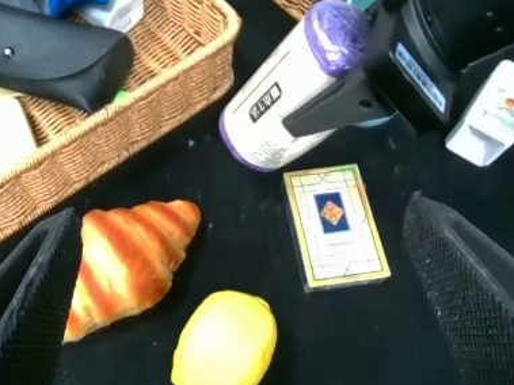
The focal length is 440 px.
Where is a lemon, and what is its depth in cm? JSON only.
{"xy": [223, 349], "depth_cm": 26.5}
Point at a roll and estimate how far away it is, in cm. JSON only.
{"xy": [304, 77], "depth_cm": 25.4}
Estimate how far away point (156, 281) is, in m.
0.307
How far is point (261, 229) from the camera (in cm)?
35.5
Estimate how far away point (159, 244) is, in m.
0.312
